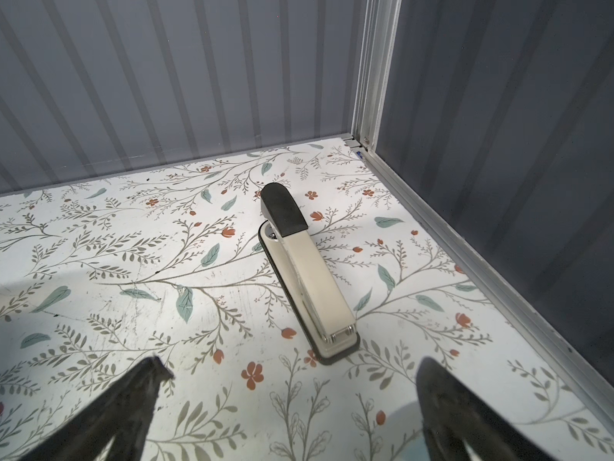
the surface at (519, 116) distance to camera (millimeters)	254
closer one (the surface at (111, 331), the surface at (202, 54))	surface at (111, 331)
the surface at (510, 294) distance from the surface at (202, 54) (millimeters)	477
the surface at (585, 423) z-depth (millimeters)	179
true distance the surface at (585, 423) to the surface at (33, 305) (millimeters)	437
depth of the surface at (510, 294) (millimeters)	291
the surface at (8, 265) camera range (millimeters)	257
